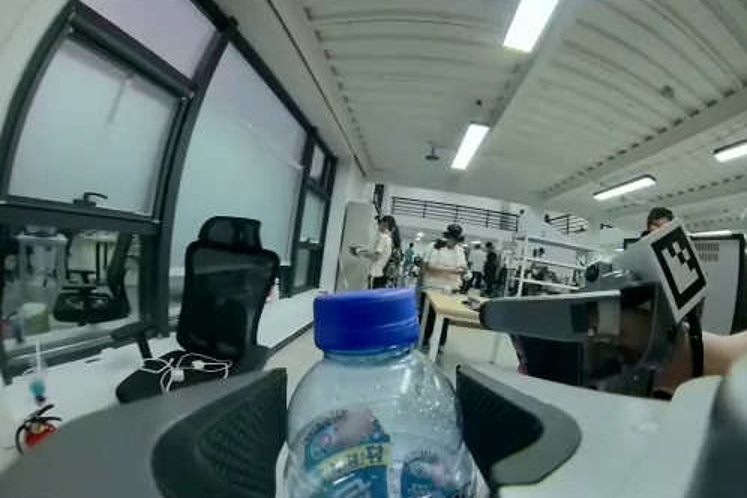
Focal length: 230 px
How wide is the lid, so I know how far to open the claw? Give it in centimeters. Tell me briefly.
About 1.8 cm, judging by the image.
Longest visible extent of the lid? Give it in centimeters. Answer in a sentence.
It's 3.4 cm long.
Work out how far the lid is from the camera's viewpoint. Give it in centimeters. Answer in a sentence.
I'd say 6.8 cm.
